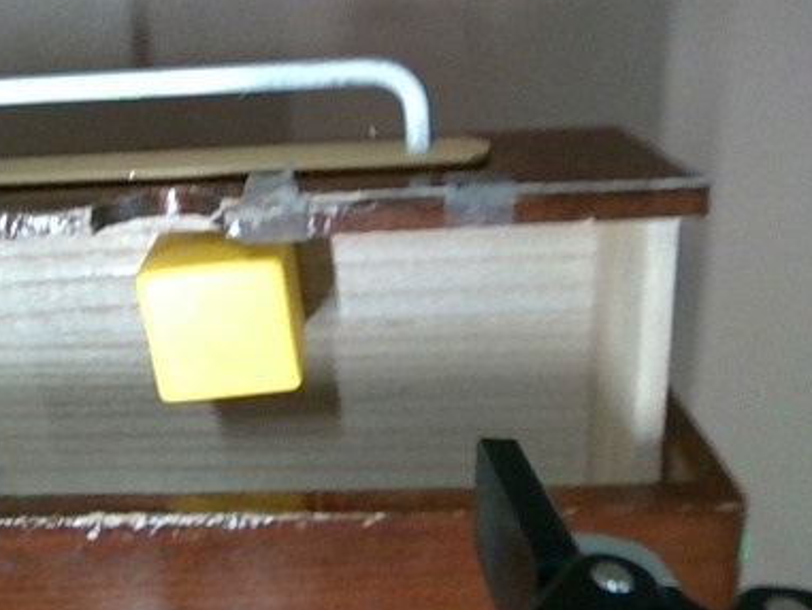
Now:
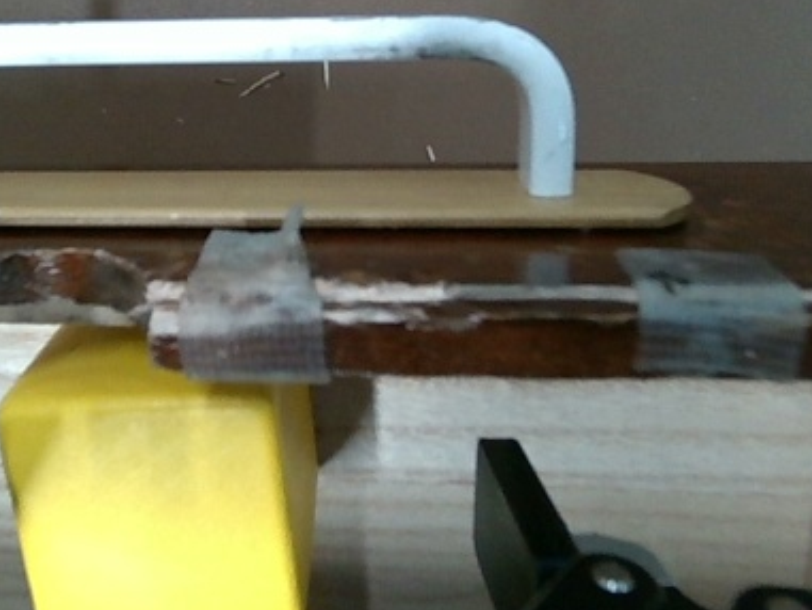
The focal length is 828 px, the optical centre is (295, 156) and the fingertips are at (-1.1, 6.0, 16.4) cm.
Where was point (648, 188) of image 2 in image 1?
[471, 144]
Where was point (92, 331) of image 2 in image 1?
[179, 235]
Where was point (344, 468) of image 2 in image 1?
[320, 319]
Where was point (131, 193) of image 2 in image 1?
[202, 159]
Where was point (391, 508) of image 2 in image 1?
[349, 343]
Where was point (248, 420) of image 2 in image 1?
[269, 268]
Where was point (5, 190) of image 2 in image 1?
[132, 162]
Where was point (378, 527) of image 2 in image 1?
[342, 355]
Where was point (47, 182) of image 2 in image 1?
[149, 157]
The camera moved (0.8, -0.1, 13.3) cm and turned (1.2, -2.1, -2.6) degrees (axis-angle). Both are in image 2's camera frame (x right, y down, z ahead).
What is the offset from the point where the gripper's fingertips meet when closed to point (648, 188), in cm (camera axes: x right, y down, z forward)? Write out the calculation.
Same point in image 1: (471, 144)
Lens distortion: small
With the camera's turn undone = (471, 144) rotated by (-1.2, 2.1, 2.6) degrees = (503, 170)
Disparity in x = 503 - 648 = -145 px
Pixels from centre = 503 - 295 = 208 px
Depth = (focal length * move right - pixels from centre * move ahead) / disparity = (828 * 0.8 - 208 * 13.3) / (-145) = (662.4 - 2766.4) / (-145) = -2104 / (-145) = 14.5 cm
Right of the camera = (x - centre x) * depth / focal length = (648 - 295) * 14.5 / 828 = 6.2 cm
Down from the camera = (y - centre y) * depth / focal length = (188 - 156) * 14.5 / 828 = 0.6 cm
From the fingertips = (right, down, depth) - fingertips = (6.2, 0.6, 14.5) - (-1.1, 6.0, 16.4) = (7.3, -5.4, -1.9) cm
Would closing now pinch that exact spot? no
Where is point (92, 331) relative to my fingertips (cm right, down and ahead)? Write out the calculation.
Same point in image 1: (179, 235)
Lens distortion: small
With the camera's turn undone = (179, 235) rotated by (-1.2, 2.1, 2.6) degrees = (206, 247)
Disparity in x = 206 - 92 = 114 px
Pixels from centre = 206 - 295 = -89 px
Depth = (focal length * move right - pixels from centre * move ahead) / disparity = (828 * 0.8 - (-89) * 13.3) / 114 = (662.4 - (-1183.7)) / 114 = 1846.1 / 114 = 16.2 cm
Right of the camera = (x - centre x) * depth / focal length = (92 - 295) * 16.2 / 828 = -4.0 cm
Down from the camera = (y - centre y) * depth / focal length = (331 - 156) * 16.2 / 828 = 3.4 cm
From the fingertips = (right, down, depth) - fingertips = (-4.0, 3.4, 16.2) - (-1.1, 6.0, 16.4) = (-2.9, -2.6, -0.2) cm
Would closing now pinch that exact spot? no
